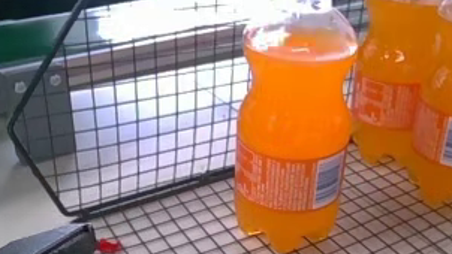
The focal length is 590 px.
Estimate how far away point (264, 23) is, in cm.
29.4
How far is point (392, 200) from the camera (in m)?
0.385
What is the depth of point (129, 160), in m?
0.425
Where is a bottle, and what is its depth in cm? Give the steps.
Location: (301, 48)
Opposite edges: (246, 97), (344, 104)
Apparent span = √((344 − 246)² + (104 − 97)²) = 98 px
True span ≈ 5.2 cm
Depth = focal length × true span / apparent span = 590 × 5.2 / 98 = 31.3 cm
